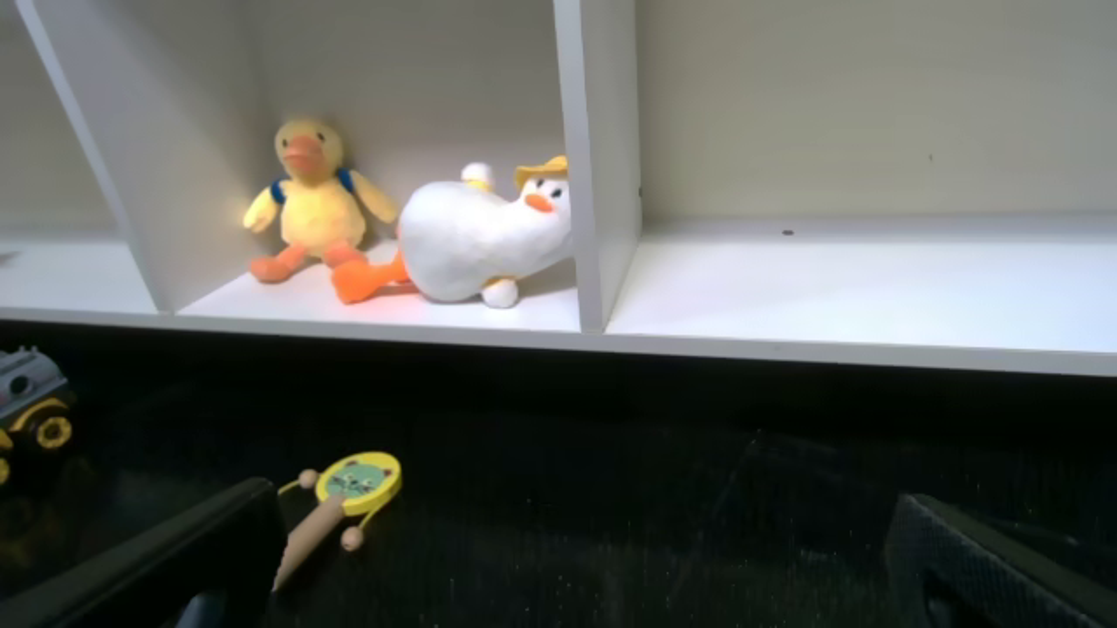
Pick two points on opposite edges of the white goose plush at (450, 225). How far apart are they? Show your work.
True size: about 7.5 cm
Edge pixels: (446, 182), (457, 300)
Size in the image = sqrt((457 - 446)^2 + (300 - 182)^2) = 119 px
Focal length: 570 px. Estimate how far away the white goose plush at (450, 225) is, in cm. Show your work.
Distance from the camera = focal length * true size / size in the image = 570 * 7.5 / 119 = 35.9 cm
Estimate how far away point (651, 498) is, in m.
0.326
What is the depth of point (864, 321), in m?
0.302
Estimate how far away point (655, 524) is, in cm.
30.8
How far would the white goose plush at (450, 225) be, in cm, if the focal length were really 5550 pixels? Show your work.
Distance from the camera = focal length * true size / size in the image = 5550 * 7.5 / 119 = 349.8 cm
